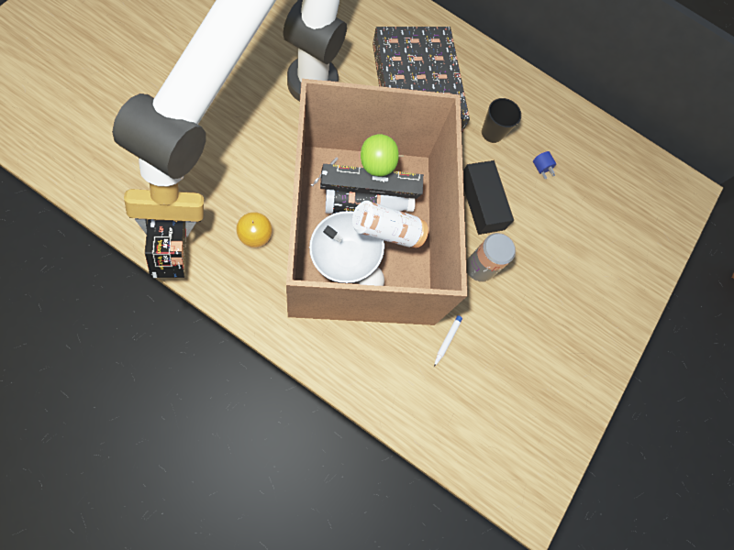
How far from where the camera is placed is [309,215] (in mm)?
1136

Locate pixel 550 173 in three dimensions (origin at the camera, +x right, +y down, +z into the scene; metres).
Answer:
(0.429, -0.238, 1.251)

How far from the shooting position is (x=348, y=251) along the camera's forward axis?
1.063m

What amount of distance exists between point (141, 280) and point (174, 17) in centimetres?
79.9

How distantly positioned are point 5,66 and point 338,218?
0.813m

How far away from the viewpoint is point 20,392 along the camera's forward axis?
5.046 feet

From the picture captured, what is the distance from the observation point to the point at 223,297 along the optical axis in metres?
1.060

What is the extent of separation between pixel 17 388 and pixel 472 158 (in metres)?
1.420

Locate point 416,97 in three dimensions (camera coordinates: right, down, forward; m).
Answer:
(0.093, -0.338, 1.015)

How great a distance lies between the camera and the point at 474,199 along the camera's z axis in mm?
1158

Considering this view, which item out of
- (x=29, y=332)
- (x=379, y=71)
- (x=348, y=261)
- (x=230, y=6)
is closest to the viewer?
(x=230, y=6)

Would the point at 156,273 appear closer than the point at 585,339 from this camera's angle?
Yes

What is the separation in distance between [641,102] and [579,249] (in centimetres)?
43.0

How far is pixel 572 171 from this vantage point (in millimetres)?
1261

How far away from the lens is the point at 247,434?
1.582 m

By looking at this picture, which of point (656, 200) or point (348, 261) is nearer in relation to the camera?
point (348, 261)

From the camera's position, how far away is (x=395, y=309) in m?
0.984

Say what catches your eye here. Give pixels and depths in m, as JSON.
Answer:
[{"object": "marker", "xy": [448, 338], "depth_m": 1.080}, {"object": "bowl", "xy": [346, 253], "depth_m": 1.062}, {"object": "box", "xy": [371, 182], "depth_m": 1.051}]
